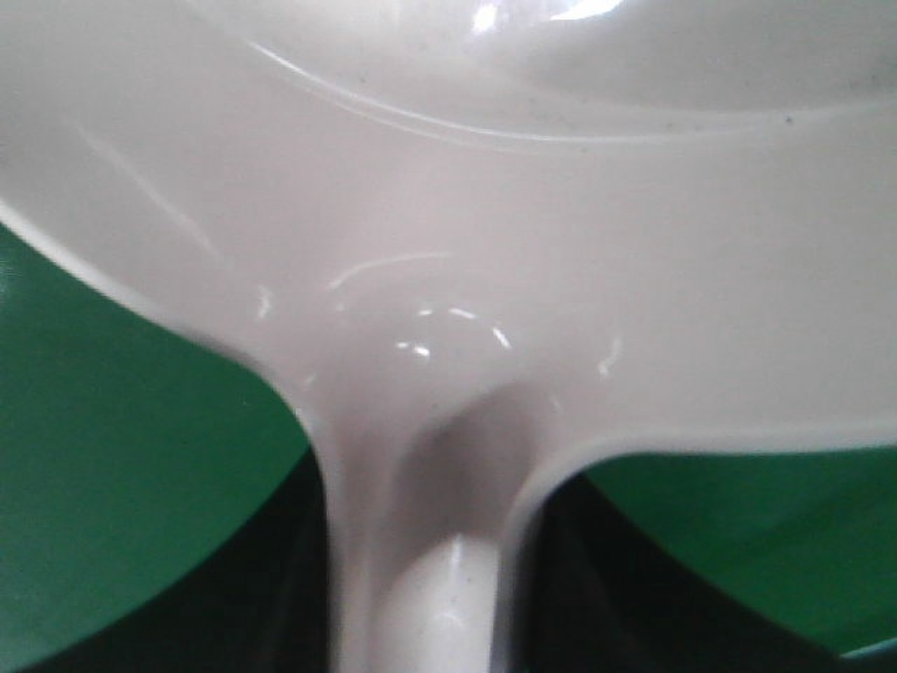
Work out how much the end effector should move sideways and vertically to point at the handle @ (x=422, y=590).
Answer:
0.1 cm to the left, then 0.6 cm down
